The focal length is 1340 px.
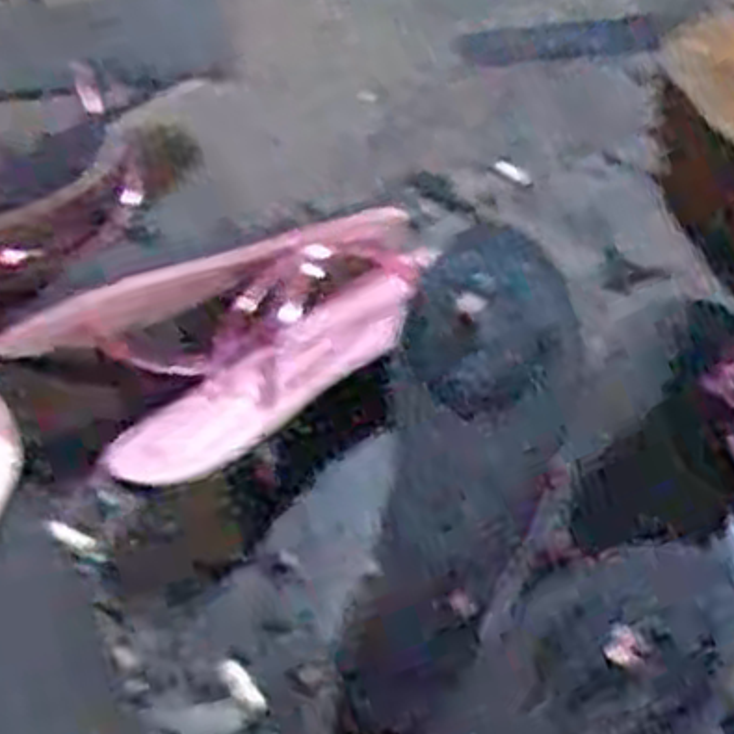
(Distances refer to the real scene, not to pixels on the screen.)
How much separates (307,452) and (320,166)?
413 mm

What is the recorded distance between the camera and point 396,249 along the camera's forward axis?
0.824m

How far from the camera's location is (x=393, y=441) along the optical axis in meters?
0.700

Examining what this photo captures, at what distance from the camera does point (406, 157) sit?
3.548 feet

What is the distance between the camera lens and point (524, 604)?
63.4 centimetres

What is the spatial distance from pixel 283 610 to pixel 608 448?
181mm

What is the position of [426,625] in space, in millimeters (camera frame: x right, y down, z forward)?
(29, 122, 660)

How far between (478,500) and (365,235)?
20.9 cm

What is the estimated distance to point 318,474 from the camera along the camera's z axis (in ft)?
2.337

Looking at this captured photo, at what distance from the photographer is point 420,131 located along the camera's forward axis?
1.077m

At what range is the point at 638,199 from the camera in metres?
0.881

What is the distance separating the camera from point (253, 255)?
2.595 ft

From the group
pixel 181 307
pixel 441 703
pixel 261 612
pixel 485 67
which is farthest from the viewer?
pixel 485 67

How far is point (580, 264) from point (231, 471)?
0.970 feet

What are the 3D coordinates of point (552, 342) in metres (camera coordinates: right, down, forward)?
(0.095, -0.012, 0.683)

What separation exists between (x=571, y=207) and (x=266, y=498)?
12.44 inches

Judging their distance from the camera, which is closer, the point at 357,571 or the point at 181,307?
the point at 357,571

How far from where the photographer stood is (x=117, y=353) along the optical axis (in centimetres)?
82.0

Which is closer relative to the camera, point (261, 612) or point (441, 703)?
point (441, 703)

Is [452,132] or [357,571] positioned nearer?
[357,571]

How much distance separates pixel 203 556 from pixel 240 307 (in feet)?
0.484

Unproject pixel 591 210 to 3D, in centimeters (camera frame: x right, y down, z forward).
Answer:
(15.3, -10.5, 89.8)

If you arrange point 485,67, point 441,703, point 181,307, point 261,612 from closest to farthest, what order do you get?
point 441,703, point 261,612, point 181,307, point 485,67
